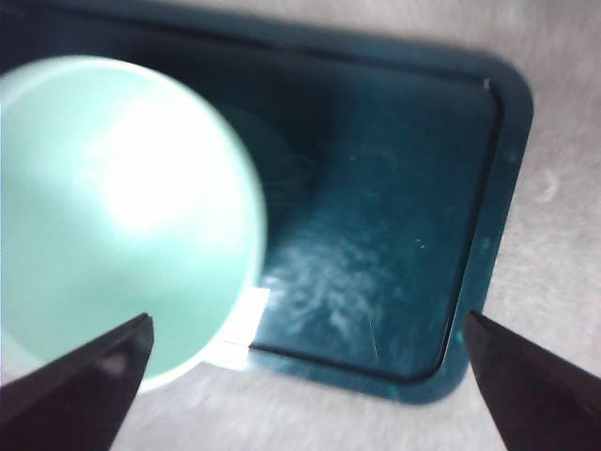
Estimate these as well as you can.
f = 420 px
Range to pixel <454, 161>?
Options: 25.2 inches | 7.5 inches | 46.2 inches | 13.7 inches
7.5 inches
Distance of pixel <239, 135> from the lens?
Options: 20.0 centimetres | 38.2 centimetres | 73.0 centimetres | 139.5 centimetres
20.0 centimetres
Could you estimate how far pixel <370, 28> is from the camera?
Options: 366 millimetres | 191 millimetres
191 millimetres
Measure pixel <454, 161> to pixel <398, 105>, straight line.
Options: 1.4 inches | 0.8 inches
1.4 inches
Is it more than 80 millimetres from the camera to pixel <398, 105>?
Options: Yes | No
Yes
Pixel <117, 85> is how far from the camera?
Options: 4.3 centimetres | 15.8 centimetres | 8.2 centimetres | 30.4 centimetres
15.8 centimetres
